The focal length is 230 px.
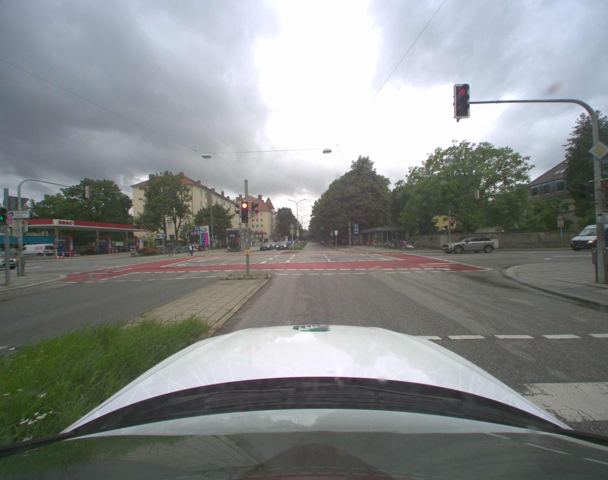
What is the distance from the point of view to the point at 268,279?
8.66 meters

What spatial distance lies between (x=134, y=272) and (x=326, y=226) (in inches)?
1506

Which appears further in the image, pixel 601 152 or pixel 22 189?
pixel 22 189

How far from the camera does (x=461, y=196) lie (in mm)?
26480

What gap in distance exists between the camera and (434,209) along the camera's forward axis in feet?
95.9

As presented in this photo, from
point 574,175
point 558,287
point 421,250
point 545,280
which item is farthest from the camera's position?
point 574,175

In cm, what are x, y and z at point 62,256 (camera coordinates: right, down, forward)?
(-3387, 248, 3132)

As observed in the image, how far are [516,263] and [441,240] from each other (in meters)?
15.4

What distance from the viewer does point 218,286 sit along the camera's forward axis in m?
7.47

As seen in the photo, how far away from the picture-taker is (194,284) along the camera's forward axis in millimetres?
8467

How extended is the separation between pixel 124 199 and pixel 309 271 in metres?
71.8

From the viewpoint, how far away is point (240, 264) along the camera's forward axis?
15840mm

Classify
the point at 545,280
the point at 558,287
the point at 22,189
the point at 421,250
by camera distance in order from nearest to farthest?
the point at 558,287 → the point at 545,280 → the point at 22,189 → the point at 421,250

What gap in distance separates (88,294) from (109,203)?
2664 inches

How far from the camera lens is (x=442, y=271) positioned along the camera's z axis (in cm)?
1029

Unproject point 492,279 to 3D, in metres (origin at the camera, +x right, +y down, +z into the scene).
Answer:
(6.57, 1.45, 8.12)

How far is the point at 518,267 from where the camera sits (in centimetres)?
1064

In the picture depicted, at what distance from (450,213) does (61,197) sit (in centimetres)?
9612

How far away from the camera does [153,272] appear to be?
1295cm

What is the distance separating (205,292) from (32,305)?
4.78 metres

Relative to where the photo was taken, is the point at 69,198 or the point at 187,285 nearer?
the point at 187,285

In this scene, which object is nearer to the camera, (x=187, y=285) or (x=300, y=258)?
(x=187, y=285)

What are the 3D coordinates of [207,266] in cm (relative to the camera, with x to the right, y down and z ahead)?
(-676, 183, 1527)
